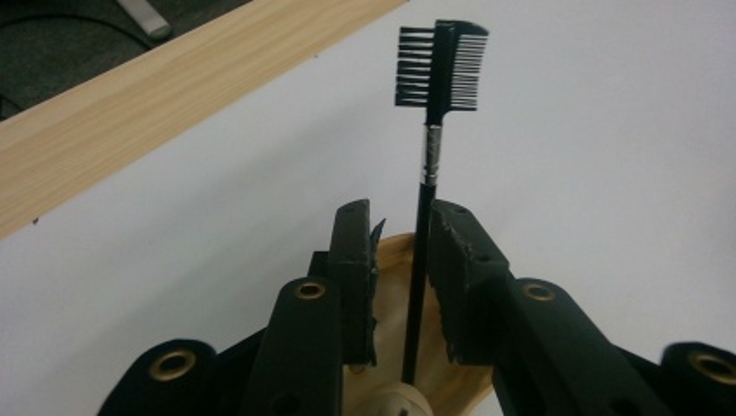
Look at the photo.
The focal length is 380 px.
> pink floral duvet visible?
No.
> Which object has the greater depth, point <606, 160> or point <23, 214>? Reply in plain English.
Of the two, point <606, 160> and point <23, 214>, the farther is point <606, 160>.
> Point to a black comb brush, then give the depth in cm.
<429, 156>, 9.8 cm
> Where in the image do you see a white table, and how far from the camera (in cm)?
<606, 156>, 26.5 cm
